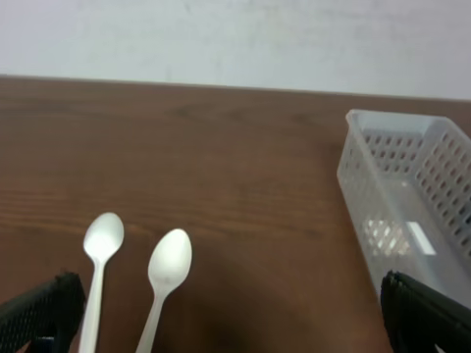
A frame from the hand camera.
[request] In gripper-forward terms, how far away is the spoon located at (171,259) from the tips? Tell me briefly.
[reply] 16.2 cm along the approach axis.
[request] Does the end effector need a leftward or rightward shift to align with the spoon located at (171,259)? Tell me briefly.
[reply] Left, that's it.
